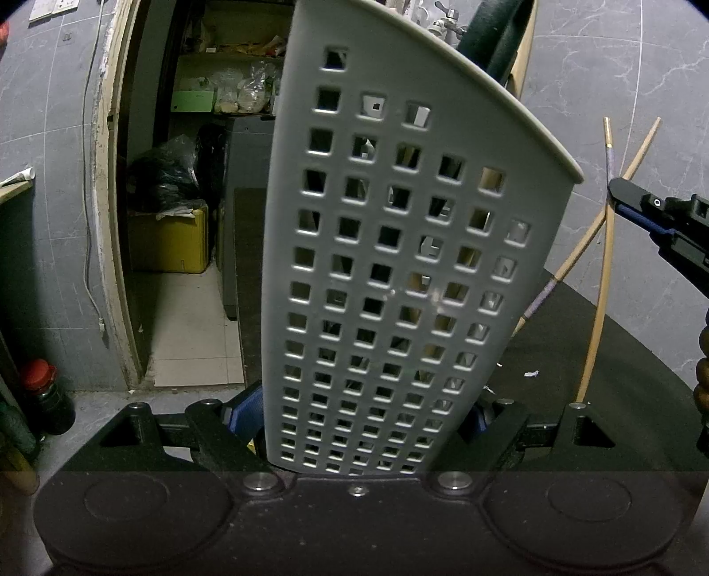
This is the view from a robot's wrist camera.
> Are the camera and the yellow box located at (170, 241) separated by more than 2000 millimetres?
no
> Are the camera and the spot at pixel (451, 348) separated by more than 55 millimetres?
yes
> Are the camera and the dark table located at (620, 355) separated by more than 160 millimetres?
yes
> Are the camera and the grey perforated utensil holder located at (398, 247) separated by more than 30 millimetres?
yes
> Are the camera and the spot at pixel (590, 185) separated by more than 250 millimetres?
yes
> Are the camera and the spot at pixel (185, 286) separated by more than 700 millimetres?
yes
